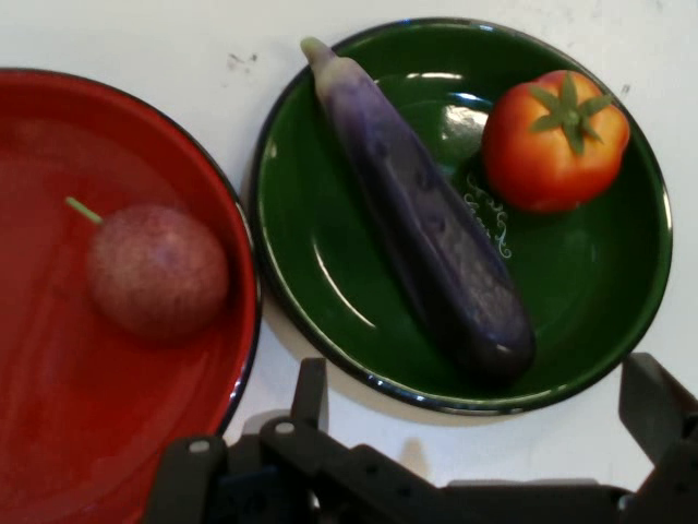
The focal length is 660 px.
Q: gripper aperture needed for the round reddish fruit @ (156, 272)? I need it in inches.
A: 2.5 in
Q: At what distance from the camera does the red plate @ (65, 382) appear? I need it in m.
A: 0.319 m
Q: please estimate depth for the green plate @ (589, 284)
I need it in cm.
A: 36.6 cm
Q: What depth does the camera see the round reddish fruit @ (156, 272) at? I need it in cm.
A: 28.5 cm
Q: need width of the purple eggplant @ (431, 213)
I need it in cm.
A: 4.5 cm
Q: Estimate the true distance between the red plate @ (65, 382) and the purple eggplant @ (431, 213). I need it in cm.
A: 19.5 cm
